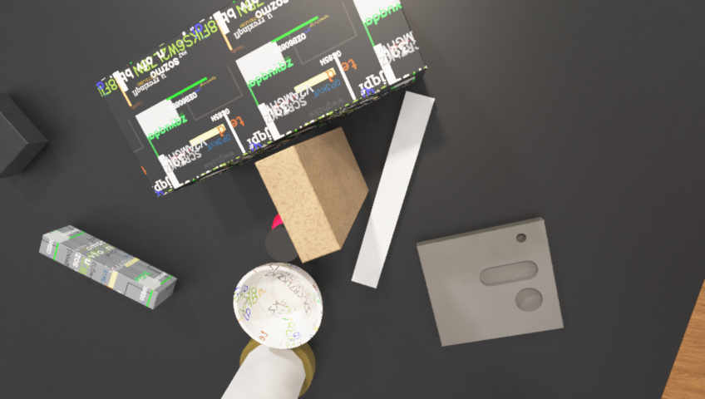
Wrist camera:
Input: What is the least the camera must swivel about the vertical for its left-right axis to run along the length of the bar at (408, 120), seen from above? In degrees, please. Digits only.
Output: 75
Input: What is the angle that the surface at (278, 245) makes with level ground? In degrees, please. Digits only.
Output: 0
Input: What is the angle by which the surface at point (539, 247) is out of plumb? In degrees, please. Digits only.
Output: 90
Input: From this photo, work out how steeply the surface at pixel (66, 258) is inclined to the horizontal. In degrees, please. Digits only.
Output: 0
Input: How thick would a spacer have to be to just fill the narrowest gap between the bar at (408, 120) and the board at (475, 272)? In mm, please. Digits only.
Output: 28
